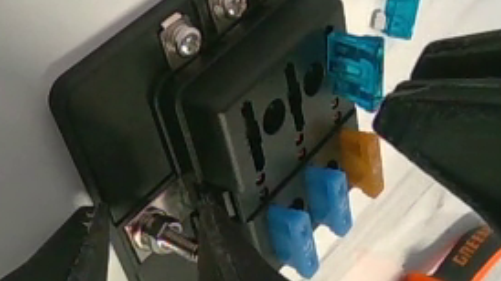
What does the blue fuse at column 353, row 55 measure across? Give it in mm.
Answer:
12 mm
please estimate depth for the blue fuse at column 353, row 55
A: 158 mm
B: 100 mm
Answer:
A
